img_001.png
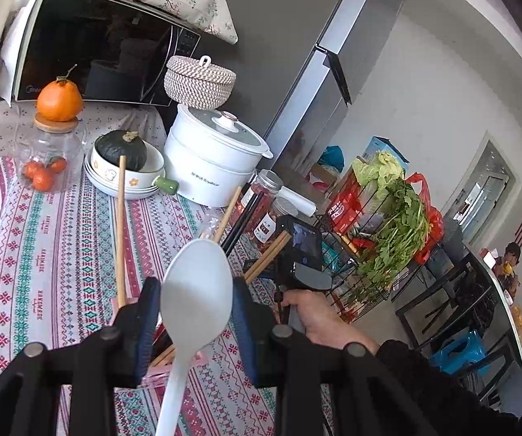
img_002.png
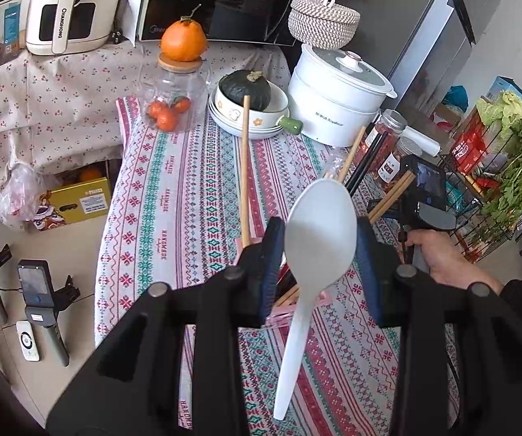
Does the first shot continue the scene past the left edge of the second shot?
no
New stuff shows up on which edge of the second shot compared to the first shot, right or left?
left
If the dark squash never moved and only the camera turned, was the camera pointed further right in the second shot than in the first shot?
no
